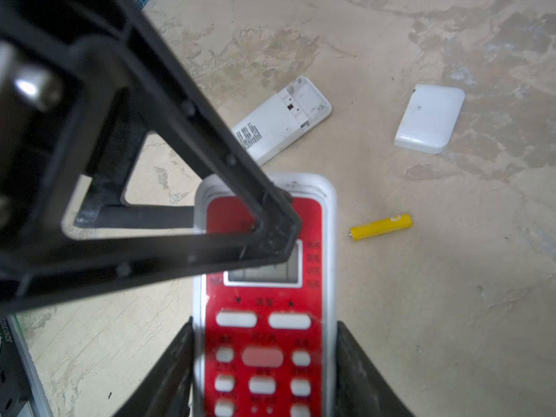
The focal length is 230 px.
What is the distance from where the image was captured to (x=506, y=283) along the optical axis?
16.0 cm

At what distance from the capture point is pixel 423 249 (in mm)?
178

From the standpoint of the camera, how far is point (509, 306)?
0.16 meters

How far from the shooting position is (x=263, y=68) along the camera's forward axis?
0.29 meters

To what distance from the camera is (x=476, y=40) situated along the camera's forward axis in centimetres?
21.4

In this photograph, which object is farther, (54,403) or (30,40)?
(54,403)

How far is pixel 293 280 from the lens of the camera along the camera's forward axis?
8.3cm

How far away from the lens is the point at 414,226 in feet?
0.61

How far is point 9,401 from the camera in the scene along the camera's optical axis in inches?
9.68

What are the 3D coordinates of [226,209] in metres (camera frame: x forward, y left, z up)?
(0.084, 0.019, 0.000)

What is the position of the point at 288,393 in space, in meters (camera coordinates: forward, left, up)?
(0.082, -0.003, -0.060)

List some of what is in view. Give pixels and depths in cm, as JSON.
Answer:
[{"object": "white cover", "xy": [429, 117], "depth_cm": 19.4}]

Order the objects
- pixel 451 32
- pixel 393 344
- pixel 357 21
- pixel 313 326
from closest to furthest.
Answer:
pixel 313 326 < pixel 393 344 < pixel 451 32 < pixel 357 21

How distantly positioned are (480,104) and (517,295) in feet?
0.44

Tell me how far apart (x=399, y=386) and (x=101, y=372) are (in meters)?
0.27

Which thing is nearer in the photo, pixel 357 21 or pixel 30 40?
pixel 30 40

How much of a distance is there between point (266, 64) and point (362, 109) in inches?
5.38

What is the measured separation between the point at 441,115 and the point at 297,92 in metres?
0.13
